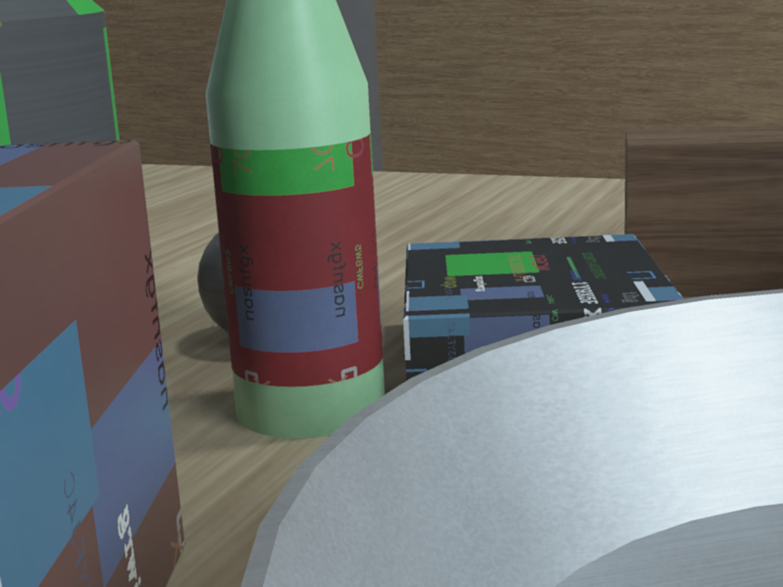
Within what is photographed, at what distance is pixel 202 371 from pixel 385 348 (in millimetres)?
61

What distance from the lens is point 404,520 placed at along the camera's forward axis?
0.653ft

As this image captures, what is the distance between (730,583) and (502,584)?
0.046m

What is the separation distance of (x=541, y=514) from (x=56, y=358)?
0.103 meters

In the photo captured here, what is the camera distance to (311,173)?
0.288 m

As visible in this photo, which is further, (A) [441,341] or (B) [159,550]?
(A) [441,341]

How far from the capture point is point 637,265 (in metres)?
0.349

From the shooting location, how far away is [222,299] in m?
0.368

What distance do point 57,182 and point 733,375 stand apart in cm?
15.5

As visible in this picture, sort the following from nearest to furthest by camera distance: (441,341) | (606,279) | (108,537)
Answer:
(108,537) → (441,341) → (606,279)

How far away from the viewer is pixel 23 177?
190mm

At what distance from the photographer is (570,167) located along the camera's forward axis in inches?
151.57

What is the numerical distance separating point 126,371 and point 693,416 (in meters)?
0.124

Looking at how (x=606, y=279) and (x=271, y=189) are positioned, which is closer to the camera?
(x=271, y=189)

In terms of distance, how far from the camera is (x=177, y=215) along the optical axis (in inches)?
23.39

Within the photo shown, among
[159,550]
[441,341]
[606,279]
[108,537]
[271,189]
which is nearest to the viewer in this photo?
[108,537]

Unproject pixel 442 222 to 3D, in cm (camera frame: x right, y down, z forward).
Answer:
(2.5, -3.4, 54.8)

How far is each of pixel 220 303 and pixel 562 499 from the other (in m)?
0.169

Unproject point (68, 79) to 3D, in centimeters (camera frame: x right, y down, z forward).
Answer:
(-7.3, -4.8, 25.4)

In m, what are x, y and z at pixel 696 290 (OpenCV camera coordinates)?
(0.112, -0.001, 0.412)

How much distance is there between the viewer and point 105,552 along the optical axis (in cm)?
19.9

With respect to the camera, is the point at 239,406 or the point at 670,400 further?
the point at 239,406

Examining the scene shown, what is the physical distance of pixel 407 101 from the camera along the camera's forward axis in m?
4.208
